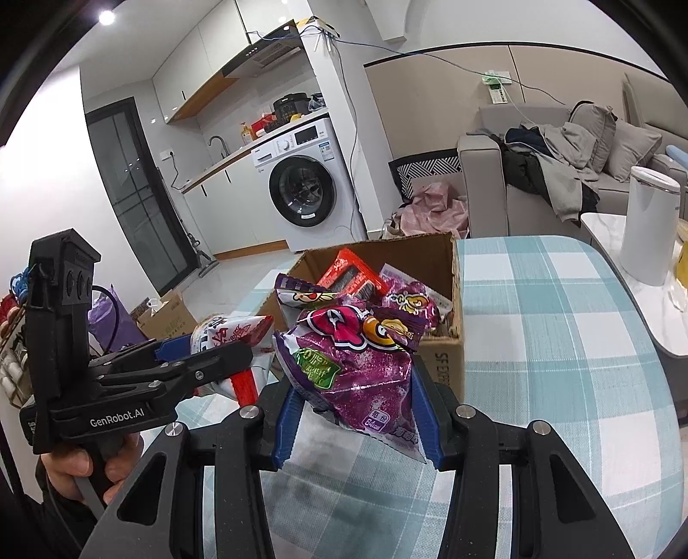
[request] Which one is more in the foreground, the purple snack bag at (357, 366) or the checked tablecloth at (559, 344)?
[reply] purple snack bag
[request] Is the point at (513, 419) further away from the camera than the point at (425, 248)?
[reply] No
[request] In this picture, how far from the camera is the box at (443, 357), in millimetres?
[reply] 159
[request] i need the depth for the point at (253, 454)
[millimetres]
[reply] 63
[request] How far from the camera would you say the point at (420, 227) is, in millimetres?
[reply] 1558
[request] By what amount is the point at (371, 158) deeper than the point at (386, 328), in millimetres?
[reply] 1345
[request] From the purple snack bag at (357, 366), how far is the box at (443, 357), in millimetres?
[reply] 80
[request] Camera-to-point at (403, 190) range, in millimetres?
[reply] 1842
